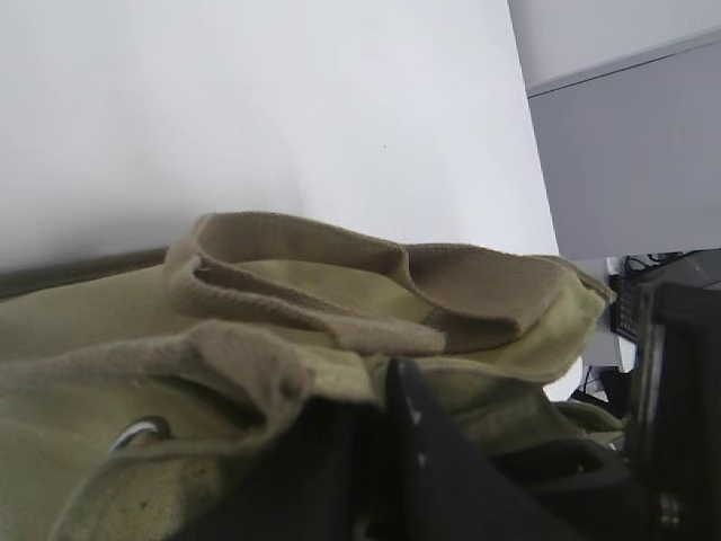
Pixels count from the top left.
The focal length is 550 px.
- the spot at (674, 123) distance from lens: 116.9 cm.
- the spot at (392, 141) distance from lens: 41.5 cm.
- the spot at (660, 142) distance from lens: 118.8 cm.
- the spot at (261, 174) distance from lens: 30.3 cm.
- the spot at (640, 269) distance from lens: 146.0 cm.
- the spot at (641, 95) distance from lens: 121.1 cm.
